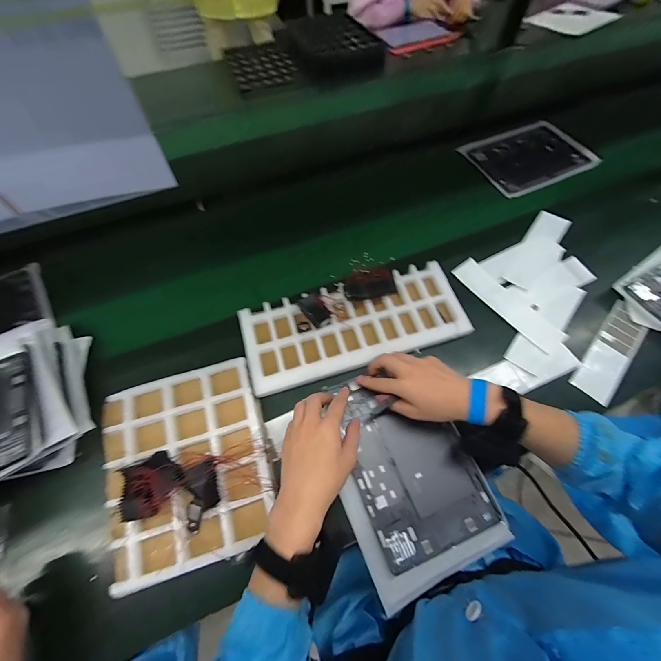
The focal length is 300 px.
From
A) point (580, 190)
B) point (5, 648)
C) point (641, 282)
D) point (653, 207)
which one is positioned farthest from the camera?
point (580, 190)

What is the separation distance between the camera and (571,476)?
0.355 meters

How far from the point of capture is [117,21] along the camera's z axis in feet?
5.571

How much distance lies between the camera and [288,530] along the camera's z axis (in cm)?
29.8

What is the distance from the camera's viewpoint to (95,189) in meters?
0.539

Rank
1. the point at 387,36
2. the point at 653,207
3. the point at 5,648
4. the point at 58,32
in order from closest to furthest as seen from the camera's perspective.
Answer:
the point at 5,648
the point at 58,32
the point at 653,207
the point at 387,36

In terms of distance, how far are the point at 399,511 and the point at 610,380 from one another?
0.397 meters

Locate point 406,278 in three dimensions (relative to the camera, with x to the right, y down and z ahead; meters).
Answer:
(0.139, -0.096, 0.550)

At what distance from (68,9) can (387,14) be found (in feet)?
3.642

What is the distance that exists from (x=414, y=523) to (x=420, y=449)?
0.094m

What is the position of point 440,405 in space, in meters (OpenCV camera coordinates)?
(0.148, 0.101, 0.403)

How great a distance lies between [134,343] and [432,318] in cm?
61.6

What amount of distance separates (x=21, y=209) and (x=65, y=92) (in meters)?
0.196

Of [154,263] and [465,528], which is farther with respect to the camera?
[154,263]

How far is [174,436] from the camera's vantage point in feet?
1.423

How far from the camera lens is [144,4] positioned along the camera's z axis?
5.449ft

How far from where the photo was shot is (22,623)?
32.6 cm

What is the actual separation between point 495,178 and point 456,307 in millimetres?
392

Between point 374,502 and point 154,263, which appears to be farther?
point 154,263

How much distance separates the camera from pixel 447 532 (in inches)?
15.77

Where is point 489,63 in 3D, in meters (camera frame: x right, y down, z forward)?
(0.553, -0.929, 1.049)

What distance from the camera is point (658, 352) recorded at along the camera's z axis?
1.669ft

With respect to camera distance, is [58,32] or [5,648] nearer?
[5,648]
